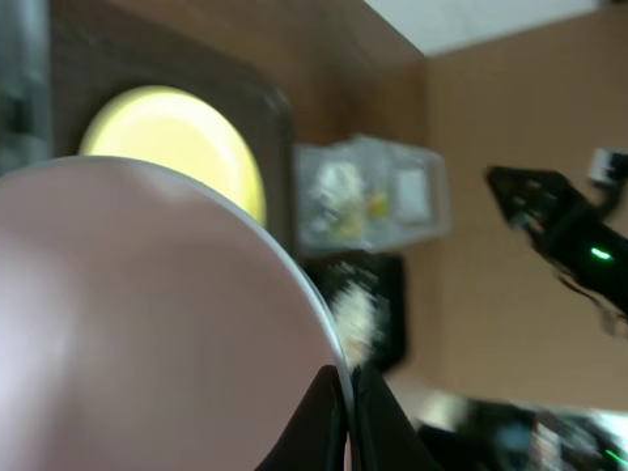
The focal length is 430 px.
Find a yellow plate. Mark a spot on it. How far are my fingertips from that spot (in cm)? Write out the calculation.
Where the fingertips would meet: pixel (339, 386), depth ≈ 9.5 cm
Yellow plate: pixel (155, 126), depth ≈ 36.3 cm
Ahead = object depth - fingertip depth = 36.3 - 9.5 = 26.8 cm
Right of the fingertips ≈ -16.0 cm
Down from the fingertips ≈ -12.8 cm
Straight-line distance = sqrt(ahead^2 + right^2 + down^2) = sqrt(26.8^2 + (-16.0)^2 + (-12.8)^2) = 33.7 cm
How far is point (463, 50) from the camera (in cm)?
94.4
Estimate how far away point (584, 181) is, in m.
0.839
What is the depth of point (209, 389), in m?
0.121
